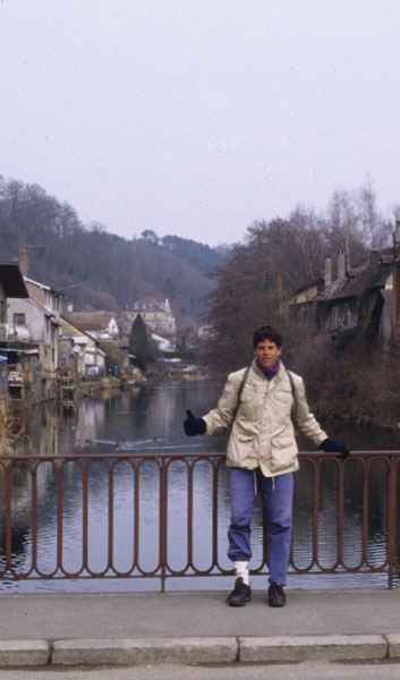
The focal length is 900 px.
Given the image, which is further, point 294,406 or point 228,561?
point 228,561

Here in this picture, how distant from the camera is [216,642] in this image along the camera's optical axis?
6012 millimetres

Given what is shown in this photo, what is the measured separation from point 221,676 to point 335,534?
444 inches

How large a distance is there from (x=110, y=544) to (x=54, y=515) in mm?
11584

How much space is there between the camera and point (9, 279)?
52.4 m

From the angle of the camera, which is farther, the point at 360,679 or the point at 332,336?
the point at 332,336

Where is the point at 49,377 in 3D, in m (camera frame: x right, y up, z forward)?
(-11.11, -2.80, 66.25)

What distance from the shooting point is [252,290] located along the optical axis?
63.8 m

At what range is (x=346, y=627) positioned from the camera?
20.8 ft

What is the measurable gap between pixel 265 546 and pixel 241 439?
131 centimetres

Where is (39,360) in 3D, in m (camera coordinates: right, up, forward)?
(-12.55, -1.64, 70.06)

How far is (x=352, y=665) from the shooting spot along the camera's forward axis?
5945 mm

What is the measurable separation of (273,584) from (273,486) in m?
0.75

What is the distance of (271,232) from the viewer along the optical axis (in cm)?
7350

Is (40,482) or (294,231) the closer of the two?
(40,482)

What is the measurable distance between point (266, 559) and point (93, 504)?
12688mm

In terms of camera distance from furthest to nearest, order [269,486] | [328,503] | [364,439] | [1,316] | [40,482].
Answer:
1. [1,316]
2. [364,439]
3. [40,482]
4. [328,503]
5. [269,486]

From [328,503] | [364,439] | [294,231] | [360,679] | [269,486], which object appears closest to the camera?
[360,679]

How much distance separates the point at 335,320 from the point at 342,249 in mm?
5445

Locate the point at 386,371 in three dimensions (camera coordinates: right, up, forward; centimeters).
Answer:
(834, -139, 4006)

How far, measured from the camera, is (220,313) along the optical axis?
63531 mm

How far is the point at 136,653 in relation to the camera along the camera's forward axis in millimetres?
5953

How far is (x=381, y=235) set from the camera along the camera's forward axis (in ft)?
237
